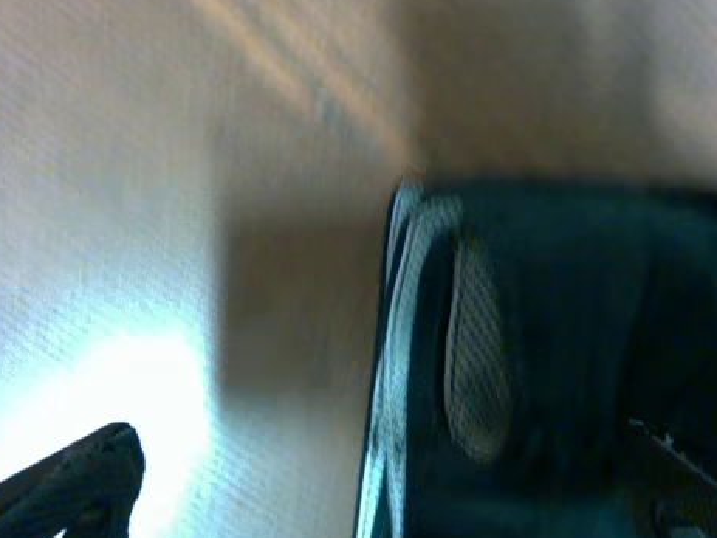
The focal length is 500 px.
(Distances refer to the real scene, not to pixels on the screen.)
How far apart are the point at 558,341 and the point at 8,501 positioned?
0.505 feet

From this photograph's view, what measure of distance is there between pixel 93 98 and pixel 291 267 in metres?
0.077

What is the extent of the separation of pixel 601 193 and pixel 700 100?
0.183ft

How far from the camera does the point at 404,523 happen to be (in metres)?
0.166

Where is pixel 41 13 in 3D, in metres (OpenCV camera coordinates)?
(-0.093, -0.075, 0.150)

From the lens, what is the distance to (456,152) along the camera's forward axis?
0.169 m

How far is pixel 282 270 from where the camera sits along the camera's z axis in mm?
162

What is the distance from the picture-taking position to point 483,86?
0.169m

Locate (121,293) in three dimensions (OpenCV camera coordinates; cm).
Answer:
(-7.2, 0.8, 15.6)

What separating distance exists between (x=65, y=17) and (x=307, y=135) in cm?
7.7

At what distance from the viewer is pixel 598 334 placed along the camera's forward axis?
0.561 feet

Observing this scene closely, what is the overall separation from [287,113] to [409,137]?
0.040 m

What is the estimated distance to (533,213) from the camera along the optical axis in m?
0.168

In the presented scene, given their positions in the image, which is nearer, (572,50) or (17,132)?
(17,132)

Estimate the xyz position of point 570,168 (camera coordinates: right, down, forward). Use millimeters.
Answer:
(75, -36, 175)

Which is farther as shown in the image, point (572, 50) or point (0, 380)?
point (572, 50)

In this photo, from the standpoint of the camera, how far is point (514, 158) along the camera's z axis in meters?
0.171

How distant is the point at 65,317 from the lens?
154mm

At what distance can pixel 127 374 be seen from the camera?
0.157 metres
